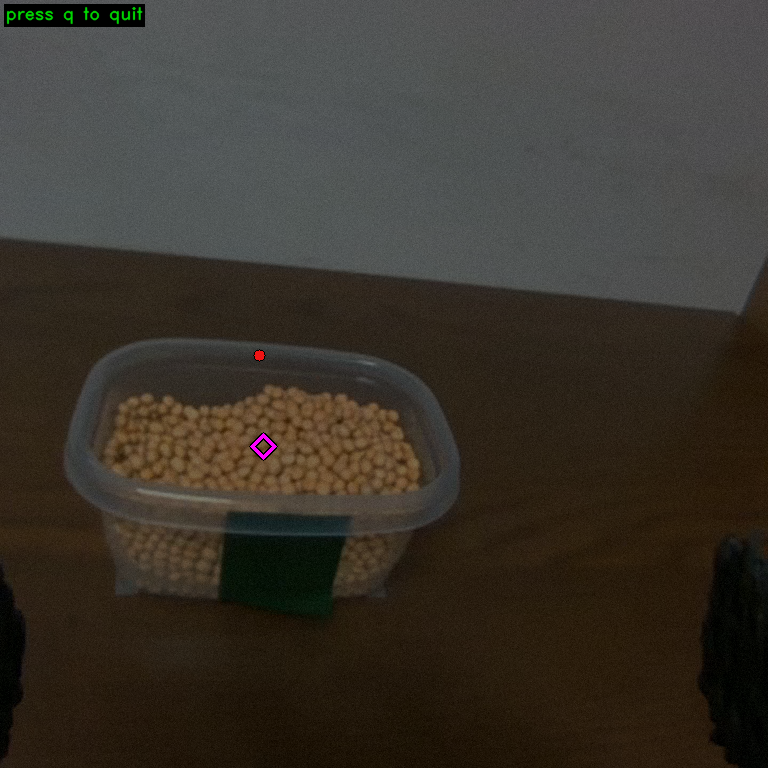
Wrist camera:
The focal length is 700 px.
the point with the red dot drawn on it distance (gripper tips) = 26 centimetres.
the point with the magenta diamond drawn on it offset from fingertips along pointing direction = 20 centimetres.
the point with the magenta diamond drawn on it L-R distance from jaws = 4 centimetres left.
